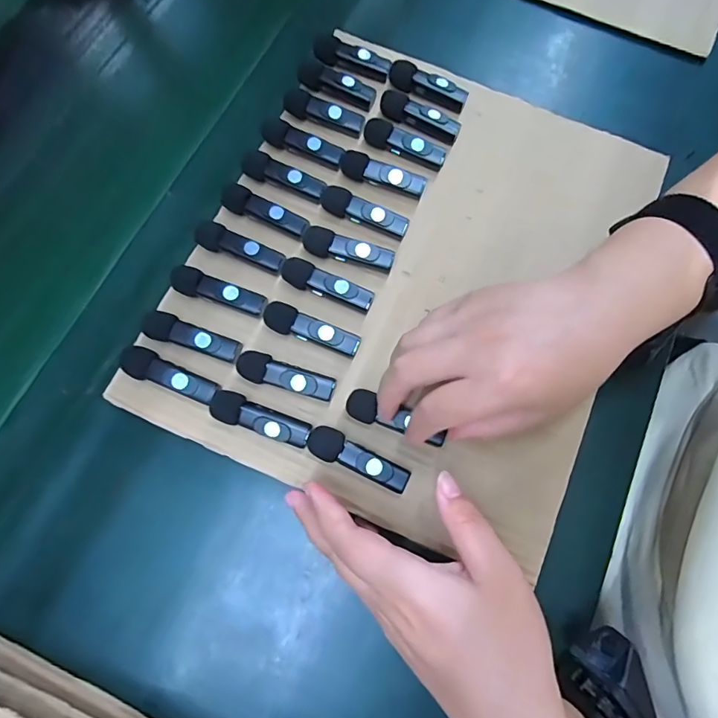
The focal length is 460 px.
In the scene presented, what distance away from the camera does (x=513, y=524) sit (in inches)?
11.25

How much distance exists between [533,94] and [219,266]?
1.054 feet

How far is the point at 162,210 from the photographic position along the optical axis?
37.1 cm

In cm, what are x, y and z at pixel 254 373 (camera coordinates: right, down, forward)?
(-6.7, 0.9, 30.0)

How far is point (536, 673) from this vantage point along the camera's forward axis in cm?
21.1

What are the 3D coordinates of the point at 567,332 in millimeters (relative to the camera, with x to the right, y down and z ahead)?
(105, -14, 230)

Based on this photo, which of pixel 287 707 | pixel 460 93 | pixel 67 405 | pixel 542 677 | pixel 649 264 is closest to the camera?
pixel 542 677

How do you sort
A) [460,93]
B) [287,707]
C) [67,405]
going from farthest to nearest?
[460,93], [67,405], [287,707]

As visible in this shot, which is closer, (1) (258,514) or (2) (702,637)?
(2) (702,637)

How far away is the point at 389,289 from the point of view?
329 mm

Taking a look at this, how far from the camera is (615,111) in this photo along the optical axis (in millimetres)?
418

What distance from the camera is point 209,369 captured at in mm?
313

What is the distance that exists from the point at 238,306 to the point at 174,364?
5.6 cm

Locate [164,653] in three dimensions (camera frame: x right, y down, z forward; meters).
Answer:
(-0.118, 0.179, 0.286)

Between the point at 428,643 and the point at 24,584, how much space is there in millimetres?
249

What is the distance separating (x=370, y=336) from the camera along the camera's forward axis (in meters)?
0.319

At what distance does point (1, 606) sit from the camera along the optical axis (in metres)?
0.287

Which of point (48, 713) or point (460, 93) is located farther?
point (460, 93)

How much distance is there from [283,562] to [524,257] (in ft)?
0.893

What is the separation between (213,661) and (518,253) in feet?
1.113

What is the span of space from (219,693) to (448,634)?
0.163 meters

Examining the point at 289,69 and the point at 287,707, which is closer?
the point at 287,707

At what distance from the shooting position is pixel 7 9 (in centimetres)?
68.8
